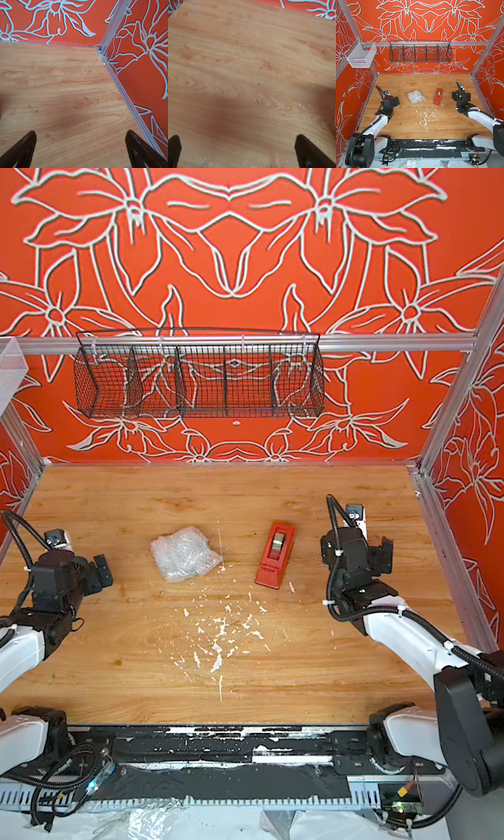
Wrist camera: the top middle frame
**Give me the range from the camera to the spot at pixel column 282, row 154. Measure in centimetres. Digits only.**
20

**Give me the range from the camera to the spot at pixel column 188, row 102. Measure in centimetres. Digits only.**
20

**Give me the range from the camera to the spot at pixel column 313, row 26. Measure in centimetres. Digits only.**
38

